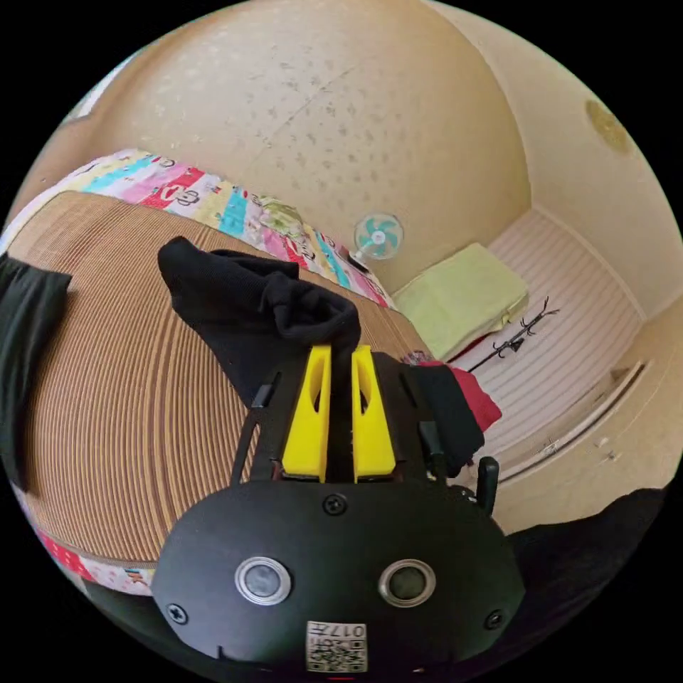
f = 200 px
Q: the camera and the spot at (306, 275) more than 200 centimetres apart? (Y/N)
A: N.
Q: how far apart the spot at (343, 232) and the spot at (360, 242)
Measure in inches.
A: 8.4 inches.
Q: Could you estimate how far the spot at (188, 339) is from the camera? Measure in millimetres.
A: 297 millimetres.
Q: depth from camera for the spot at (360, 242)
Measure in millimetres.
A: 1396 millimetres.
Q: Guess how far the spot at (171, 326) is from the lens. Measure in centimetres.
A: 28.1 centimetres.
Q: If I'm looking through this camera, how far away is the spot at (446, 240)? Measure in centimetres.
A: 182.1 centimetres.
